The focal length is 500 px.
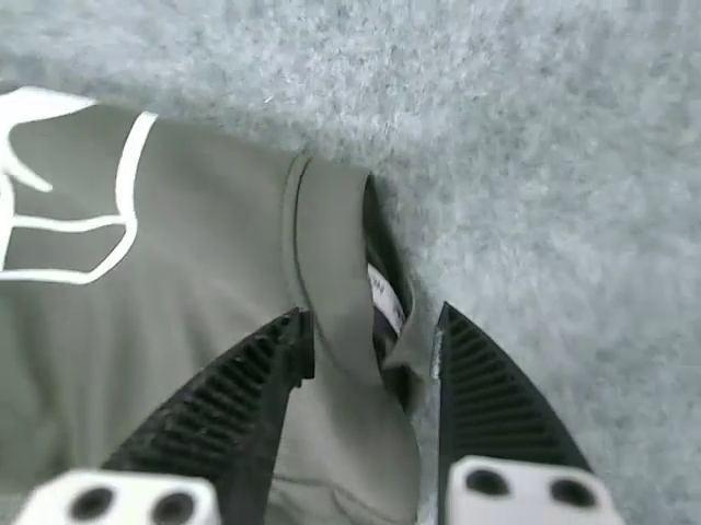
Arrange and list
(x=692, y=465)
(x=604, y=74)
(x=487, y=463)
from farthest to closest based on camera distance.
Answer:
(x=692, y=465) → (x=604, y=74) → (x=487, y=463)

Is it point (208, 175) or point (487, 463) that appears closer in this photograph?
point (487, 463)

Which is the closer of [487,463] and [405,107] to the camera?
[487,463]

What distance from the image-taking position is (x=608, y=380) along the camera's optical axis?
18.8cm

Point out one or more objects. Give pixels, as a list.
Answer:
- olive shirt (187, 306)

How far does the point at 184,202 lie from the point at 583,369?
0.155m

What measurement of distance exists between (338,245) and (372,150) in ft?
0.117

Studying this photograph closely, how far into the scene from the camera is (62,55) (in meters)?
0.161

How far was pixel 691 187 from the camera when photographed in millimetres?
162

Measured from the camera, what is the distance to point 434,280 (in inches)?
7.08

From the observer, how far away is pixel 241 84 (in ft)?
0.527

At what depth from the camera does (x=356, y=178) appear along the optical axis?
0.160 metres

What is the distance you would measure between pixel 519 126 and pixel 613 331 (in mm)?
84

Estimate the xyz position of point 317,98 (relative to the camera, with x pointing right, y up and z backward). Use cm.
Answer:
(-0.8, 5.1, -16.0)

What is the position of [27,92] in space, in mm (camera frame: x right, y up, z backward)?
(-103, 54, -162)

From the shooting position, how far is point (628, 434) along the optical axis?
7.69 inches

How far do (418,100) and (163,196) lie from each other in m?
0.085

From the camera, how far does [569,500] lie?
74mm
